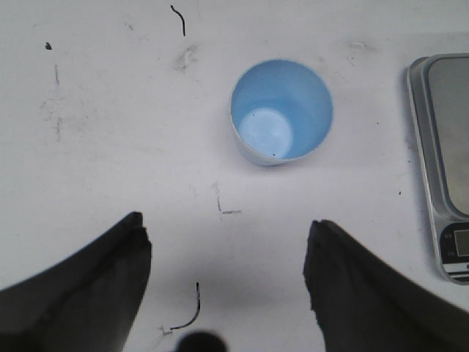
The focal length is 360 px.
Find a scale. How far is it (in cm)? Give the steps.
Location: (438, 77)
Opposite edges: (438, 55), (438, 267)
Size in the image = 267 - 55 = 212 px
Actual size ~ 18.4 cm
Depth = focal length * actual size / size in the image = 360 * 18.4 / 212 = 31.2 cm
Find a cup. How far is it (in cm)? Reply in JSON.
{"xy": [281, 105], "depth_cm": 32.3}
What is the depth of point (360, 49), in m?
0.361
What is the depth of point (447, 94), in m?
0.315
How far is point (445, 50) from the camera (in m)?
0.366
